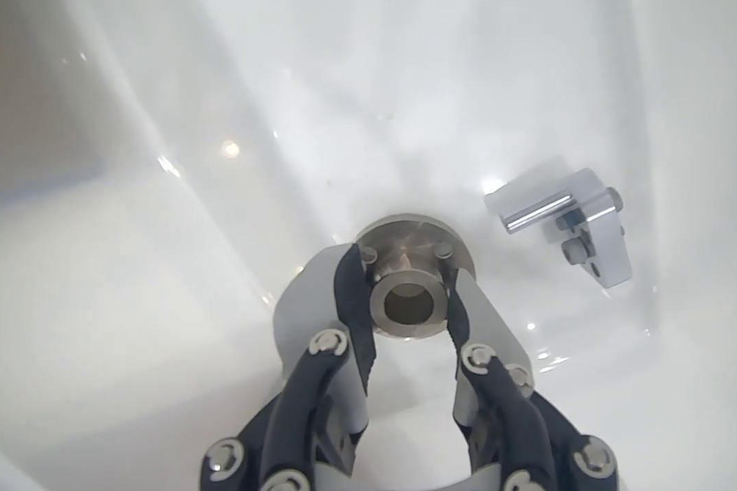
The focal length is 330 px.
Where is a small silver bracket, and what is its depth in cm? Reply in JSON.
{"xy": [578, 227], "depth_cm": 12.3}
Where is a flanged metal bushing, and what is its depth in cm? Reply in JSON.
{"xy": [410, 242], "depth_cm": 13.0}
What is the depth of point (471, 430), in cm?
8.9
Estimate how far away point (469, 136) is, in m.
0.121
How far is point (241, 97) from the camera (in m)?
0.113
